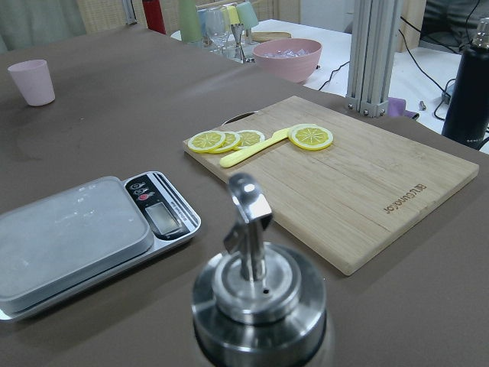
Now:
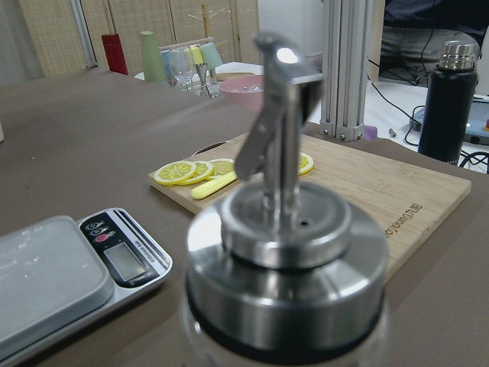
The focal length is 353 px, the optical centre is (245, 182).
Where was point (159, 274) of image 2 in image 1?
[189, 231]
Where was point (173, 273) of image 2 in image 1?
[201, 230]
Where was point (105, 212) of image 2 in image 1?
[145, 174]
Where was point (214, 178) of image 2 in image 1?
[241, 148]
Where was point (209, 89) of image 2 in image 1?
[244, 50]
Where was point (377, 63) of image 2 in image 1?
[419, 28]
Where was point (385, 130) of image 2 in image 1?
[416, 102]
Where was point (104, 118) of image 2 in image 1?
[143, 81]
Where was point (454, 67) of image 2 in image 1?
[487, 46]
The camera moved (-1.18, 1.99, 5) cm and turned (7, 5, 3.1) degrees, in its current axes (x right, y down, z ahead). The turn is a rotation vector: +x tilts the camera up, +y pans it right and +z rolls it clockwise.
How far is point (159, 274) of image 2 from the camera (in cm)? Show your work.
In image 1: (189, 231)
Lens distortion: small
Corrected for the turn = (189, 231) rotated by (-7, -5, -3.1) degrees = (159, 281)
Parallax in y = 281 - 274 = 7 px, too small to triangulate
Depth by eye ≈ 30.5 cm
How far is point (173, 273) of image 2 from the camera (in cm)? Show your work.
In image 1: (201, 230)
Lens distortion: small
Corrected for the turn = (201, 230) rotated by (-7, -5, -3.1) degrees = (172, 279)
Parallax in y = 279 - 273 = 6 px, too small to triangulate
Depth by eye ≈ 33.5 cm
